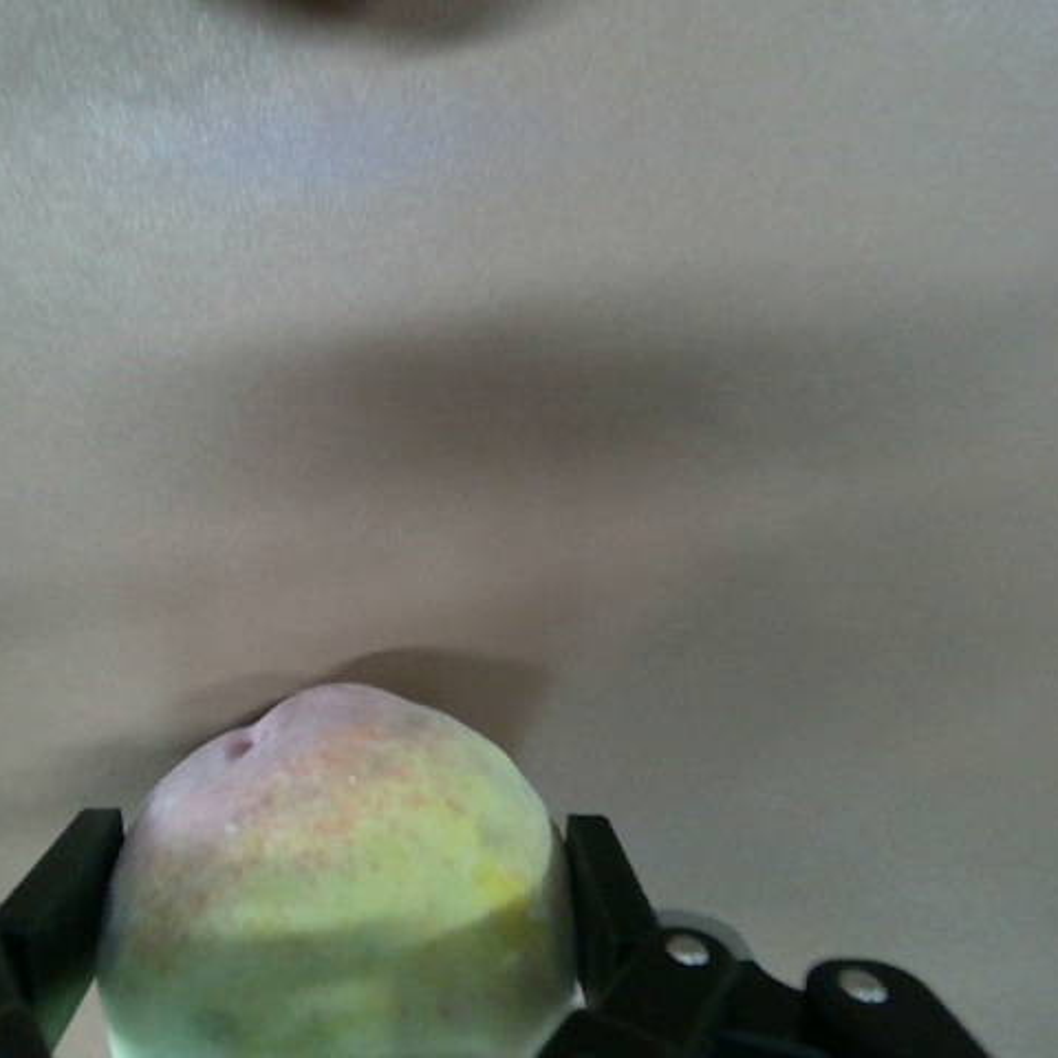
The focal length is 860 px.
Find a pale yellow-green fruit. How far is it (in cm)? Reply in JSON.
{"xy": [340, 887], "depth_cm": 11.9}
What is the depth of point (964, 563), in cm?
16.4
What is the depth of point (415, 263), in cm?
14.6
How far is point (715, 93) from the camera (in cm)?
13.8
